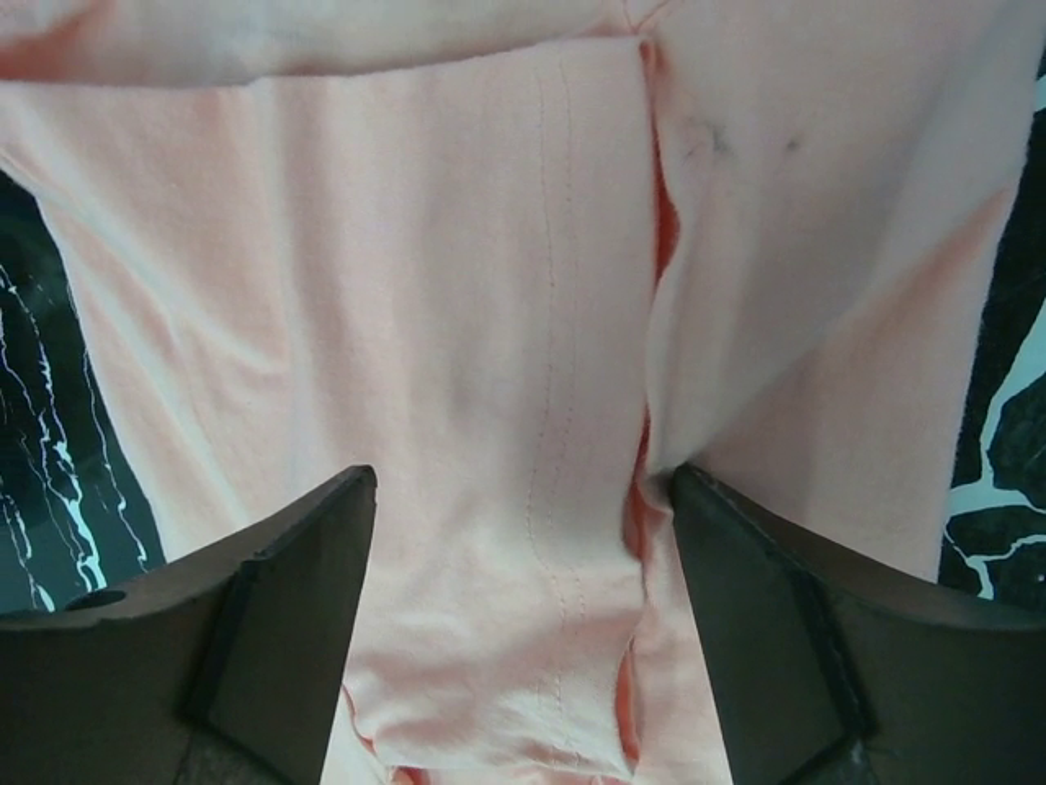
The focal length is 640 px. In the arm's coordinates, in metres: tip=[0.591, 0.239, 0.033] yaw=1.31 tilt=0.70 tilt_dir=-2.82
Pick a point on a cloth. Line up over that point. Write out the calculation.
Cloth: pixel (520, 257)
Going straight down, the gripper lands at: (526, 478)
Error right in the image ≈ 0.000 m
Error up in the image ≈ 0.051 m
Image right, in the arm's axes = (cos(yaw), sin(yaw)) = (cos(1.31), sin(1.31)) = (0.258, 0.966)
Image up, in the arm's axes = (-sin(yaw), cos(yaw)) = (-0.966, 0.258)
Move = error right · image right + error up · image up = 0.000 · (0.258, 0.966) + 0.051 · (-0.966, 0.258) = (-0.049, 0.013) m
Target = tip + move = (0.591, 0.239) + (-0.049, 0.013) = (0.542, 0.252) m
Distance to move = √((-0.049)² + 0.013²) = 0.051 m
Lined up before the move (within 0.02 m)? 0.051 ≥ 0.02, so no
